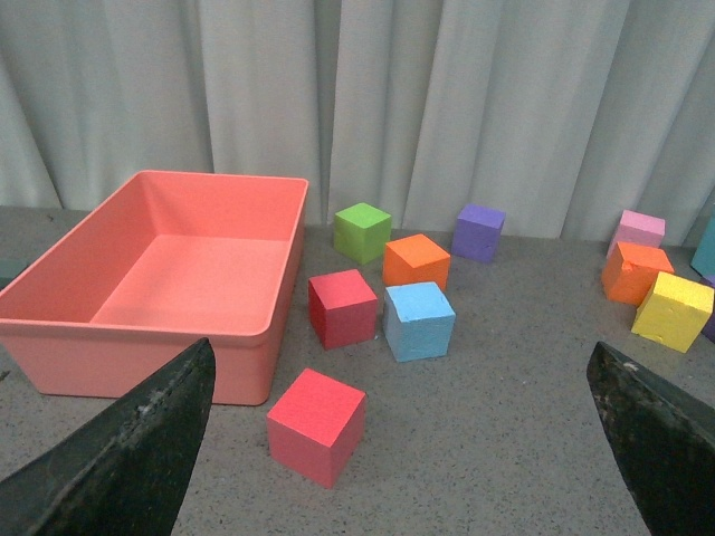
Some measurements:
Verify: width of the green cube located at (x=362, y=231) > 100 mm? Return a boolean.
False

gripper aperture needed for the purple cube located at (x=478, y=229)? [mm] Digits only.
63

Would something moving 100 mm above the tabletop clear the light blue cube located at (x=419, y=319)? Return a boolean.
True

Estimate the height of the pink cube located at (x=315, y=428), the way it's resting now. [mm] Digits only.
60

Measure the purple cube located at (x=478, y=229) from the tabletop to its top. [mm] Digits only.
66

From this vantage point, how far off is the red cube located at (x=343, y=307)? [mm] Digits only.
472

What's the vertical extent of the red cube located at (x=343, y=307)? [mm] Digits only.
63

